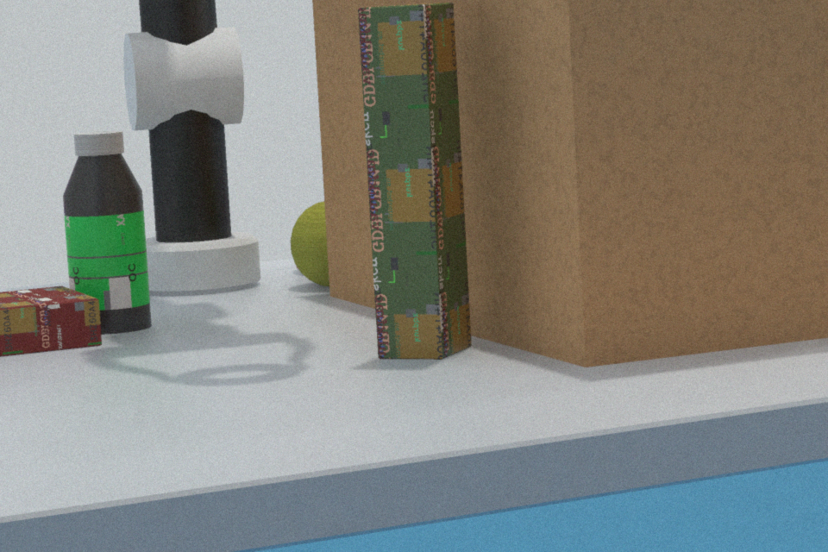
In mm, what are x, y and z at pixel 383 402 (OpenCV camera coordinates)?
(-15, 61, 1146)

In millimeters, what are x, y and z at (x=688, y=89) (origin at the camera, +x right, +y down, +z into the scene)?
(142, -97, 1225)

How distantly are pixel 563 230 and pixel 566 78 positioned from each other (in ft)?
0.261

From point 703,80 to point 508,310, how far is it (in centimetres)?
17.1

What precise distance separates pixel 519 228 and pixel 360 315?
216 millimetres

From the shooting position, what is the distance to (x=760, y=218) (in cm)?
124.8

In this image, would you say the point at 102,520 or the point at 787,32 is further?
the point at 787,32

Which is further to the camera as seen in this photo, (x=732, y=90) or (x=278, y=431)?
(x=732, y=90)

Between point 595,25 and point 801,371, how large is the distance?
0.203 metres

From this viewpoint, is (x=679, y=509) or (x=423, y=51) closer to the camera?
(x=423, y=51)

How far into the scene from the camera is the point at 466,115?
132.8 cm

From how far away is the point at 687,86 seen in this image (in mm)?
1224

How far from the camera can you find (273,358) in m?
1.308

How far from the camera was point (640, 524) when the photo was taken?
375.1 centimetres

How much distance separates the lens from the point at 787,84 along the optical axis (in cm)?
124.7

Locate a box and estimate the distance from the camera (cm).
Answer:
(415, 180), 126.1 cm

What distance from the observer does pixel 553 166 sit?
1229mm

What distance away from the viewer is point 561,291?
4.052 feet
